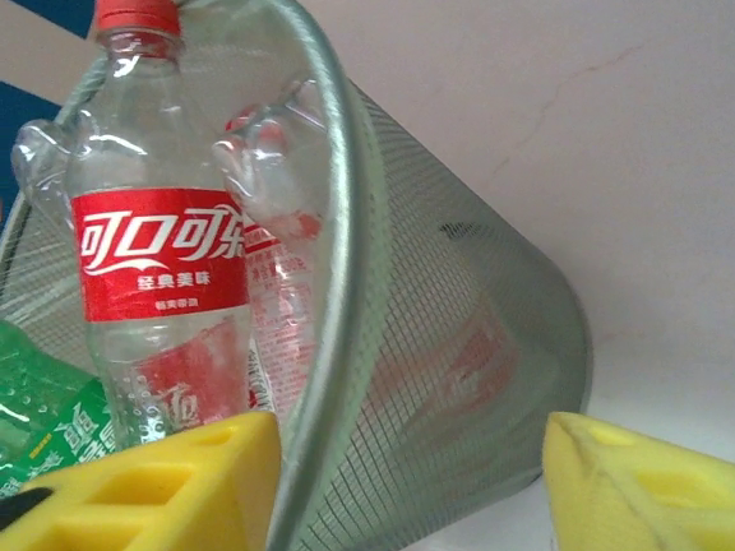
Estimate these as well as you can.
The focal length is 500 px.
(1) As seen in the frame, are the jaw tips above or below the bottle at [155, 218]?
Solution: Below
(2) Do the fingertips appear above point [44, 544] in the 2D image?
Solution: Yes
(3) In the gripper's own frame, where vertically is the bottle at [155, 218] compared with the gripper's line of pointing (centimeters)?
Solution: Up: 0.7 cm
